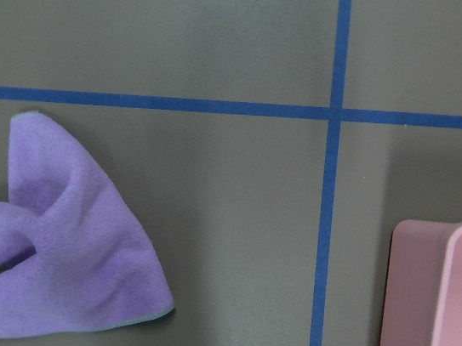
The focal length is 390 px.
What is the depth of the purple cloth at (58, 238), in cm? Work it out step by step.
True span ≈ 17.7 cm
Endpoints: (35, 112), (75, 330)
Span in pixels = √((75 - 35)² + (330 - 112)²) = 222 px
Distance from the camera = focal length × true span / span in pixels = 390 × 17.7 / 222 = 31.1 cm
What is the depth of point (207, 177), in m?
0.323
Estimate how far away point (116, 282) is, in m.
0.302
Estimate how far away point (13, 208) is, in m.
0.268
